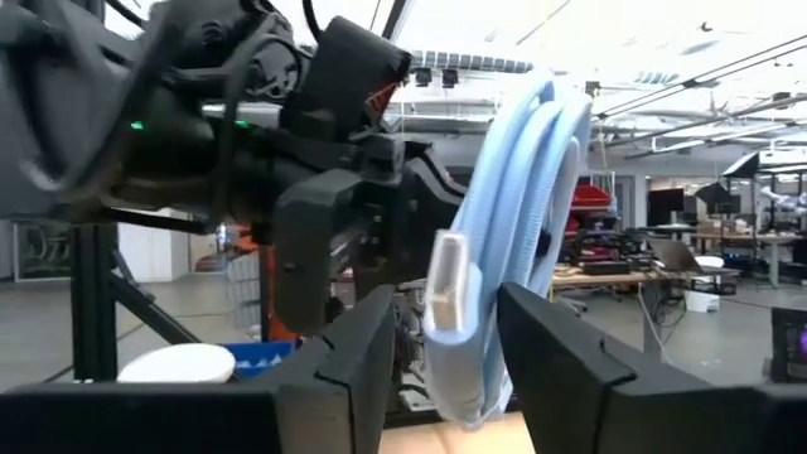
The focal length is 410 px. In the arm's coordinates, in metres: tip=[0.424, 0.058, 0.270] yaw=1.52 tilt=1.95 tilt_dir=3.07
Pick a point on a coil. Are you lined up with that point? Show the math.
Coil: at (511, 215)
Spot straight below the gripper: (451, 401)
Error right in the image ≈ 0.016 m
Error up in the image ≈ -0.008 m, ignoring height (the point only appears above the landing spot because of the viewpoint)
Image right, in the arm's axes = (cos(yaw), sin(yaw)) = (cos(1.52), sin(1.52)) = (0.051, 0.999)
Image up, in the arm's axes = (-sin(yaw), cos(yaw)) = (-0.999, 0.051)
Move = error right × image right + error up × image up = 0.016 × (0.051, 0.999) + (-0.008) × (-0.999, 0.051) = (0.009, 0.016) m
Target = tip + move = (0.424, 0.058) + (0.009, 0.016) = (0.433, 0.074) m
Distance to move = √(0.009² + 0.016²) = 0.018 m
Lined up (within 0.02 m)? 0.018 < 0.02, so yes
